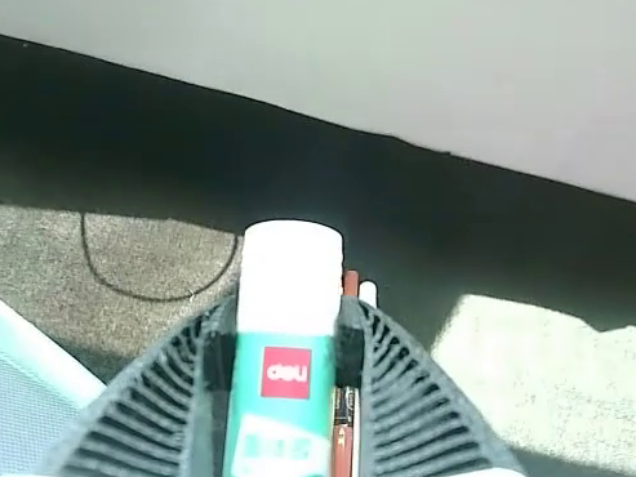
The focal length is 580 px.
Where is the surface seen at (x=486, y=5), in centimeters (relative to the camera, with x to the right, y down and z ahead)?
(10.4, -14.4, 36.3)

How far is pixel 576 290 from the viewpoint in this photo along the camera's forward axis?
458mm

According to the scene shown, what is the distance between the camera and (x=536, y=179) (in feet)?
1.651

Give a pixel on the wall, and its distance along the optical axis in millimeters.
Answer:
(410, 40), 392 millimeters

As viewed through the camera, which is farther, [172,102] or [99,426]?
[172,102]

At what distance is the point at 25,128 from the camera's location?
0.419 metres

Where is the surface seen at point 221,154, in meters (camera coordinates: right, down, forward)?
(-0.074, -0.065, 0.445)

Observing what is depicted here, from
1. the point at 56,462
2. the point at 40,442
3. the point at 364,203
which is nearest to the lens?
the point at 56,462

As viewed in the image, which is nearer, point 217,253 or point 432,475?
point 432,475

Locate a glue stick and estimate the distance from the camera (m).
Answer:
[284,402], 0.111 m

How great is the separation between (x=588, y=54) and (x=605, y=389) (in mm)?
232

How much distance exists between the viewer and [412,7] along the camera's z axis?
367 mm

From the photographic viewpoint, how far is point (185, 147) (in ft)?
1.446

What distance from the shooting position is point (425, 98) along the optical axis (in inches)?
17.34

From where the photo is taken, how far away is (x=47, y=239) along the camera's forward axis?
1.262ft

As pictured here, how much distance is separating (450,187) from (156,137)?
0.236m

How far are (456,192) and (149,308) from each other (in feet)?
0.842

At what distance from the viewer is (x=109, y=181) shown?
0.414 meters
